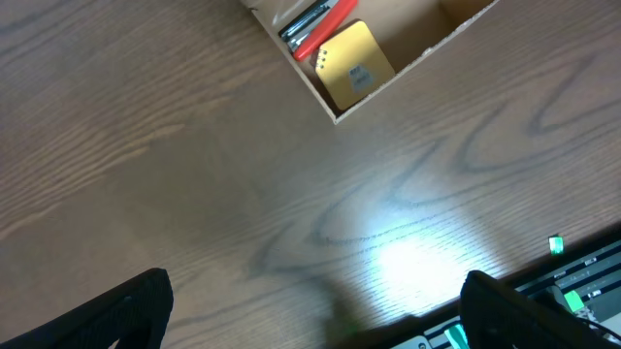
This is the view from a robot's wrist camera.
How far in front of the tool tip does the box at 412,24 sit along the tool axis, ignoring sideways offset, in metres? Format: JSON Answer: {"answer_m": 0.351}
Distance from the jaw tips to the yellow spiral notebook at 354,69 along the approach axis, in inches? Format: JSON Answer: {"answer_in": 12.9}
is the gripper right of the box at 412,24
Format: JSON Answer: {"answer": false}
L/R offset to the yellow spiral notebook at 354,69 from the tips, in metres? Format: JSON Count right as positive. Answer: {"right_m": 0.051}
